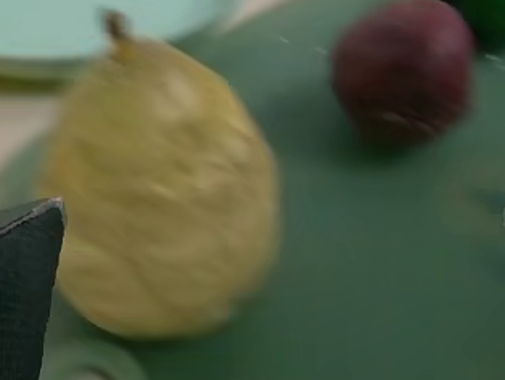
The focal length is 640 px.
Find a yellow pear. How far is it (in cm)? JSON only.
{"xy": [161, 171], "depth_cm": 15.2}
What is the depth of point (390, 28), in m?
0.231
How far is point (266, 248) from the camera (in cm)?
17.8
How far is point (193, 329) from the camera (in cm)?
17.8
